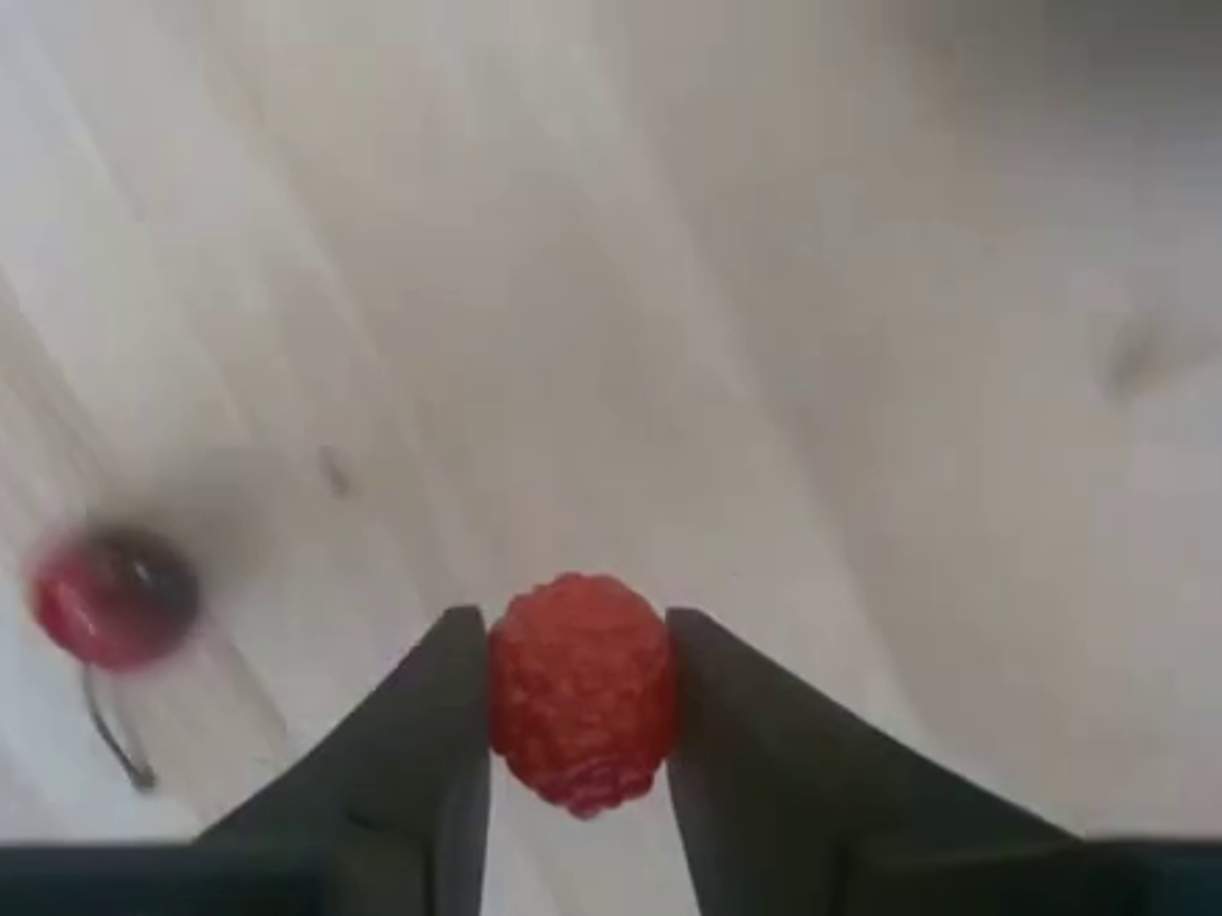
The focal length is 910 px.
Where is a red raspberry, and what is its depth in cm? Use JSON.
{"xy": [585, 686], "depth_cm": 9.0}
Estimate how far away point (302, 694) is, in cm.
15.4
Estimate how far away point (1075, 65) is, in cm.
12.6
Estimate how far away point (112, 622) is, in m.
0.130
